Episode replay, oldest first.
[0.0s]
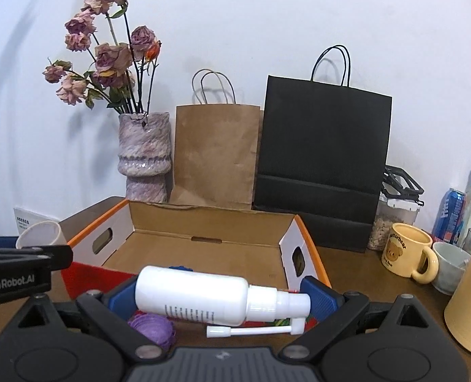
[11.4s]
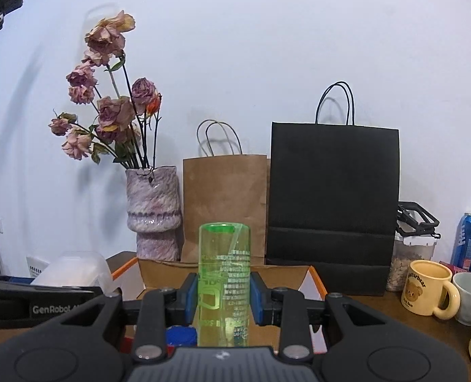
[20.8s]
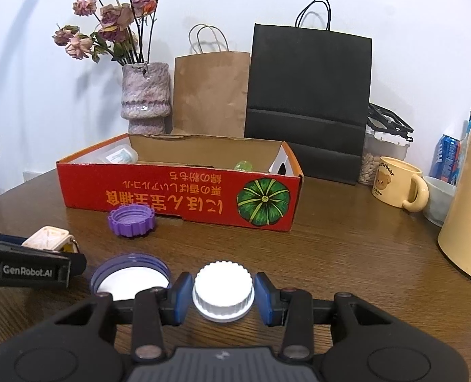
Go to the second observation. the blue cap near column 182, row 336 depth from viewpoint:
0.29 m
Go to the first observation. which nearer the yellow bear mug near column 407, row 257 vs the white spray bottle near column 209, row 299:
The white spray bottle
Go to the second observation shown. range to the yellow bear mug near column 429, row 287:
0.32 m
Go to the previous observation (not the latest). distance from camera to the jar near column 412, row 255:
0.40 m
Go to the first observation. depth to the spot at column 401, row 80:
0.47 m
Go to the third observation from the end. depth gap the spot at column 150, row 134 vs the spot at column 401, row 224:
0.09 m
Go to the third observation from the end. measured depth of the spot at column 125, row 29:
0.59 m
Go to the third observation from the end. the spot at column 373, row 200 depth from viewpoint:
0.45 m
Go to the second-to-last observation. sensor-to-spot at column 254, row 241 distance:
0.53 m
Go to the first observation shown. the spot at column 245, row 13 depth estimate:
0.52 m
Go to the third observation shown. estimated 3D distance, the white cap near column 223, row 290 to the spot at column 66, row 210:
0.30 m
